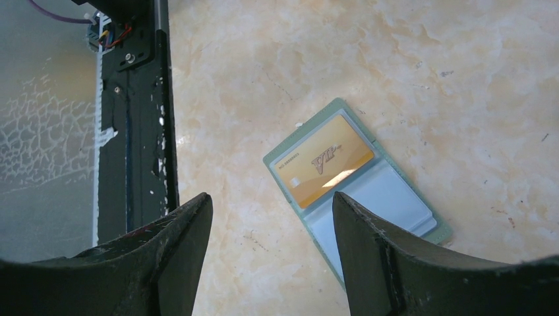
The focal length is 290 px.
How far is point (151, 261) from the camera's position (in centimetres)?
7.6

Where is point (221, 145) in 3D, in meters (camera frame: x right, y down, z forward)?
(-0.068, -0.017, 0.337)

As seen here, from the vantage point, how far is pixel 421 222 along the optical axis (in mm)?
232

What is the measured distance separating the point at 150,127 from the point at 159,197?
0.10 meters

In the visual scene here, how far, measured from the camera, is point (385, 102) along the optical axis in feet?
0.90

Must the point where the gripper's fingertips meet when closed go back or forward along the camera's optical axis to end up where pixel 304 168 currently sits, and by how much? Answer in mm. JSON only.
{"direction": "forward", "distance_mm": 132}

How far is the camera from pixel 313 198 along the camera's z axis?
0.894 feet

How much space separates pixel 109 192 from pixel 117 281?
37.7cm

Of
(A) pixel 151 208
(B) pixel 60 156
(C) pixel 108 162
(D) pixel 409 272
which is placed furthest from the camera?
(B) pixel 60 156

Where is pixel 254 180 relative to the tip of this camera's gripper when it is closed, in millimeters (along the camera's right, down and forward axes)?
(-24, 2, 164)

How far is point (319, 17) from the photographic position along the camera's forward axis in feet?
1.05

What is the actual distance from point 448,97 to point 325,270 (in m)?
0.19

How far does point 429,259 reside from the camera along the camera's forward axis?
0.07m

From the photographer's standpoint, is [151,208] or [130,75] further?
[130,75]

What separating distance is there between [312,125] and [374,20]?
0.13 metres

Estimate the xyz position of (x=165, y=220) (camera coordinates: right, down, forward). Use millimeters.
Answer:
(-42, 22, 104)

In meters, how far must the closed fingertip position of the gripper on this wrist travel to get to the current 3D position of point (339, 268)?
0.14

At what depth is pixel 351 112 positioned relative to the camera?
0.917 feet

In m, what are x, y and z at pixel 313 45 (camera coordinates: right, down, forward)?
(0.038, -0.128, 0.317)

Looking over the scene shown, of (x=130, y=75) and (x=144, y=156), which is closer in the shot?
(x=144, y=156)

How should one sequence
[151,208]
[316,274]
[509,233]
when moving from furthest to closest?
1. [151,208]
2. [316,274]
3. [509,233]

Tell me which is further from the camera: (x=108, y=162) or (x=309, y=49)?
(x=108, y=162)

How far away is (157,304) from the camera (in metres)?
0.08

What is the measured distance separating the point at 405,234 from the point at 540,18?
27.3cm

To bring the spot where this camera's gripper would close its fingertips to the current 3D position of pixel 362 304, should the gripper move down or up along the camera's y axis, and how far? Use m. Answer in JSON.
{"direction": "down", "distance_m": 0.030}

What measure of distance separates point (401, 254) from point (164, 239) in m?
0.07

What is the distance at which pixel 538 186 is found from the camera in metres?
0.22
